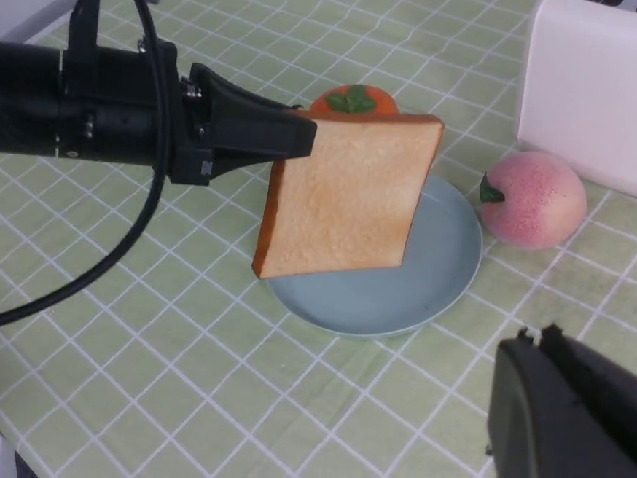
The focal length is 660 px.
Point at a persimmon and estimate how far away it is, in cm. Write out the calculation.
Pixel: (353, 98)
Opposite edges: (318, 97), (394, 99)
Size in the image = √((394 - 318)² + (99 - 97)²) = 76 px
Real size ≈ 7.2 cm
Depth = focal length · real size / size in the image = 660 · 7.2 / 76 = 62.5 cm
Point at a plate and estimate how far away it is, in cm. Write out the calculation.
Pixel: (366, 304)
Opposite edges: (311, 324), (476, 218)
Size in the image = √((476 - 311)² + (324 - 218)²) = 196 px
Real size ≈ 16.9 cm
Depth = focal length · real size / size in the image = 660 · 16.9 / 196 = 56.9 cm
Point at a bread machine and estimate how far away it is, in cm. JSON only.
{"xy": [624, 79], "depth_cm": 47.1}
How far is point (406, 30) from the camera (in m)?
0.797
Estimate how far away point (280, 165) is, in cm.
41.5
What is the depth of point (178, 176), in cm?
35.8
